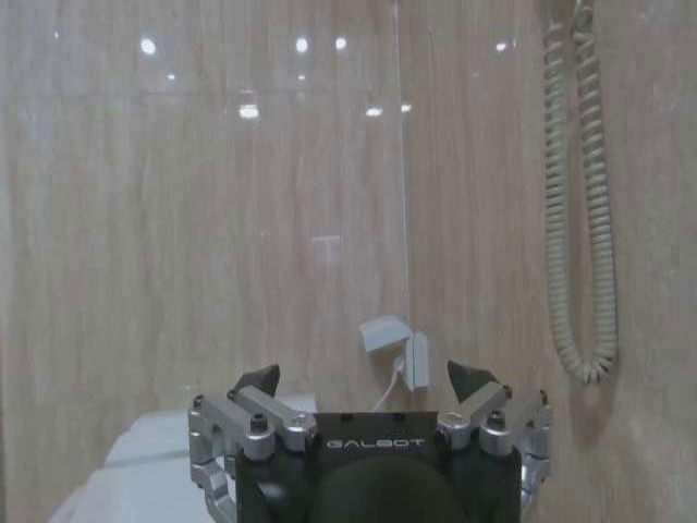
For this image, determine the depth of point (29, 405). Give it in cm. About 73.3 centimeters from the camera.
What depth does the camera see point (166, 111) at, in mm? 785 millimeters from the camera.
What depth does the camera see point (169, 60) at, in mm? I'd estimate 787 millimeters.
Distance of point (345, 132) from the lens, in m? Depth: 0.839 meters.
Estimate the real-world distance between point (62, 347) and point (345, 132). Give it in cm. roughly 71.6 centimeters
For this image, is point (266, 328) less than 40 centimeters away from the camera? No
